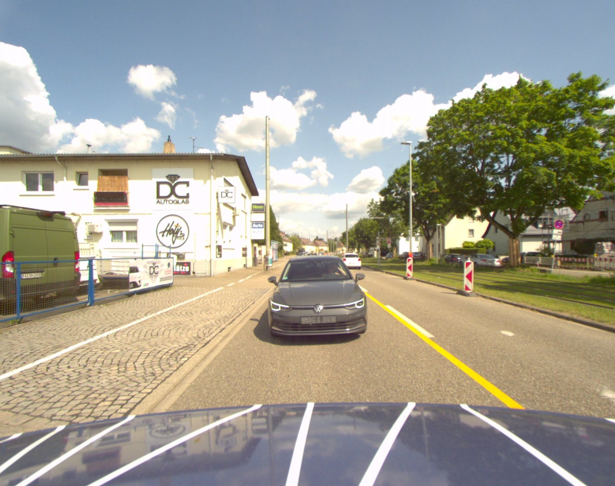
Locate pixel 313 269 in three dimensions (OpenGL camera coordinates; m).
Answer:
(0.13, -0.56, -6.29)

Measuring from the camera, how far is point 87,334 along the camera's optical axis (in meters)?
5.85

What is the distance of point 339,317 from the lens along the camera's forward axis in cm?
476

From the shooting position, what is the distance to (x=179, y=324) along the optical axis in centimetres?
681

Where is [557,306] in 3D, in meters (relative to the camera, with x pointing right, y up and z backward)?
(7.51, -1.92, -8.79)

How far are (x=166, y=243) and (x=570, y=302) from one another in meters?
19.1

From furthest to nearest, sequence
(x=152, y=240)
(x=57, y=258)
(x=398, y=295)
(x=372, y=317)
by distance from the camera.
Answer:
1. (x=152, y=240)
2. (x=398, y=295)
3. (x=57, y=258)
4. (x=372, y=317)

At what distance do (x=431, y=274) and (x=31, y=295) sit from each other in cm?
2053

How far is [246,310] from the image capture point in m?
8.46

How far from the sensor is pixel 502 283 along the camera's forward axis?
15089mm

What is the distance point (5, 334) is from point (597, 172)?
87.9 ft

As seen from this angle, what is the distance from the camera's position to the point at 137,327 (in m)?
6.45

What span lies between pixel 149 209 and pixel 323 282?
15.2 meters

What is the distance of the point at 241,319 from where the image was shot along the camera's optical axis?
7437 millimetres

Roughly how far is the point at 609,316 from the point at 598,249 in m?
25.8

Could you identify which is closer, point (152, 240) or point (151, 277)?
point (151, 277)

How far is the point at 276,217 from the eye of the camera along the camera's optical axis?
74.0 metres

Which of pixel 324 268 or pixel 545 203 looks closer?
pixel 324 268

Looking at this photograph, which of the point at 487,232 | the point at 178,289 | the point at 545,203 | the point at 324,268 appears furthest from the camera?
the point at 487,232

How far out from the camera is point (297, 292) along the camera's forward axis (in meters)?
5.59

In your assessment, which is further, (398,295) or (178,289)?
(178,289)

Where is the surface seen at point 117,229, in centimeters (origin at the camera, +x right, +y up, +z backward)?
(-1148, 82, -1829)

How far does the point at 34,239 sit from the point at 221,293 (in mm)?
5936
